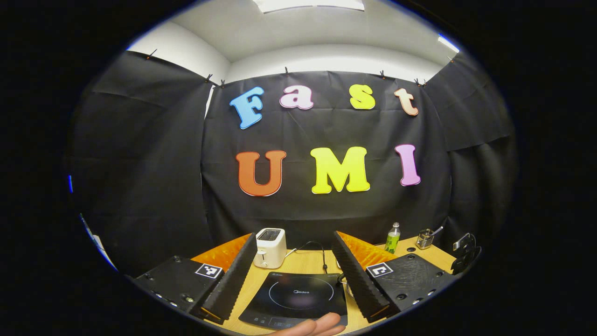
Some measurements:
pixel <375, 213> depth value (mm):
719
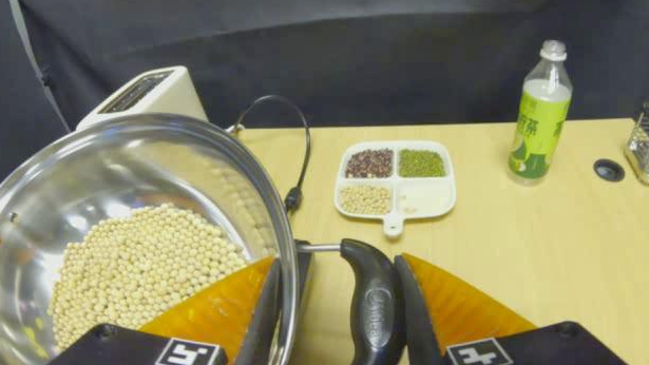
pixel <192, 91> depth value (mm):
546
